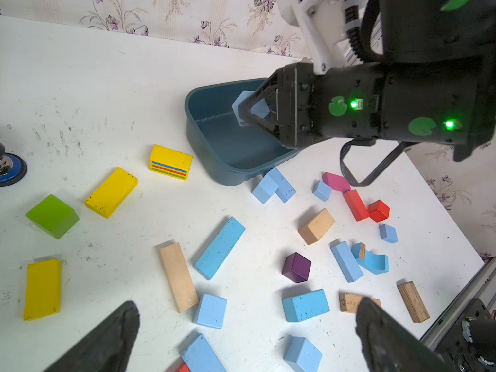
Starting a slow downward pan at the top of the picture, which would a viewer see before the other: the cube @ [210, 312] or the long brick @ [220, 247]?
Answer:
the long brick
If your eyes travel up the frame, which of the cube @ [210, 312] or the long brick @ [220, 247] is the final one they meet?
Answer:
the long brick
